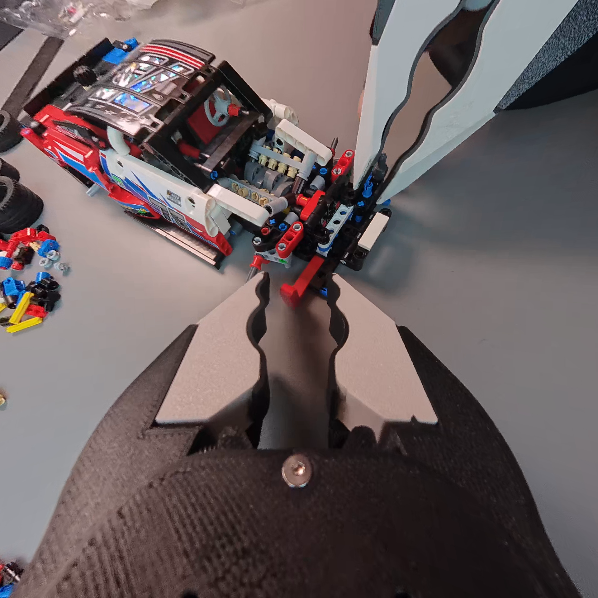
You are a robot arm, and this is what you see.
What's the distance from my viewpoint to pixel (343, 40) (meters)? approx. 0.250 metres
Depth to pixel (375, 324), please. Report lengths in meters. approx. 0.095 metres
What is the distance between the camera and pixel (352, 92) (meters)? approx. 0.225 metres
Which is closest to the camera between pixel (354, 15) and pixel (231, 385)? pixel (231, 385)
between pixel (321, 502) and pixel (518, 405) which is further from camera pixel (518, 405)
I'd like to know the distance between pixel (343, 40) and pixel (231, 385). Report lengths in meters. approx. 0.339 metres
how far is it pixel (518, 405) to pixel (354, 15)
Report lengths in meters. approx. 0.378 metres
